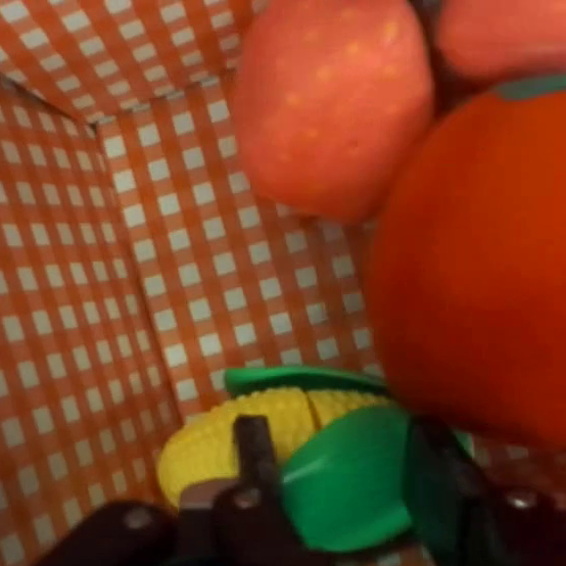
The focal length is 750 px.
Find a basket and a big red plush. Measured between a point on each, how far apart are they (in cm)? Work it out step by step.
Basket: at (64, 267), depth ~ 17.9 cm
Big red plush: at (332, 103), depth ~ 16.3 cm
Difference across the image ~ 7.0 cm
Depth difference = 17.9 - 16.3 = 1.6 cm
Total distance = sqrt(difference across the image**2 + depth difference**2) = sqrt(7.0**2 + 1.6**2) = 7.2 cm
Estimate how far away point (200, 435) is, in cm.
18.4
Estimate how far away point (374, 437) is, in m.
0.17
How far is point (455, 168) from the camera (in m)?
0.15
